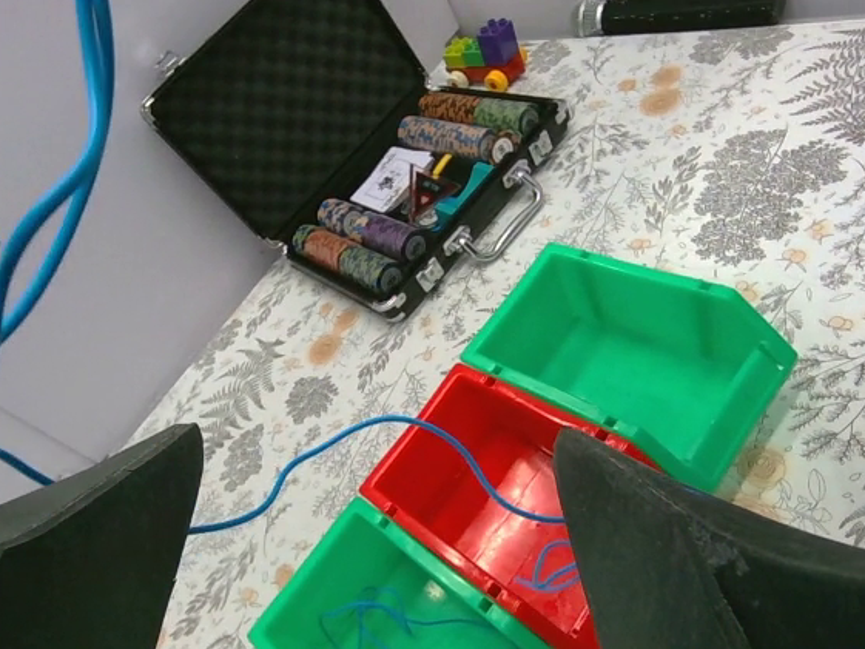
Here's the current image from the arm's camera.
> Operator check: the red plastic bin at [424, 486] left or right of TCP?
right
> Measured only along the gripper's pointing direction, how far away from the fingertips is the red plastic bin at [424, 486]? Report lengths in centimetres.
14.1
